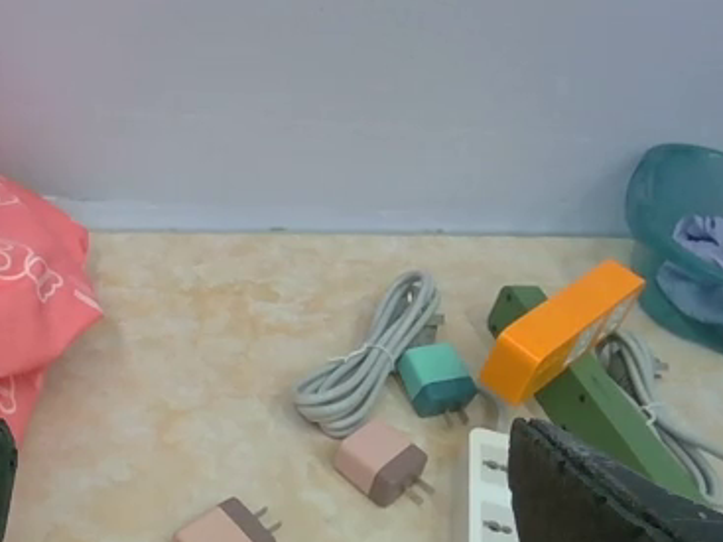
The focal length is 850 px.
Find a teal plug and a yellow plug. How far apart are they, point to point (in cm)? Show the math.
Teal plug: pixel (432, 371), depth ≈ 60.2 cm
Yellow plug: pixel (566, 326), depth ≈ 55.6 cm
Gap across the image ≈ 8.5 cm
Depth gap = 60.2 - 55.6 = 4.6 cm
Total distance = √(gap across the image² + depth gap²) = √(8.5² + 4.6²) = 9.7 cm
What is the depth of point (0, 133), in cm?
67.6
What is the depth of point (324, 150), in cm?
75.0
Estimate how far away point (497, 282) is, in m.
0.753
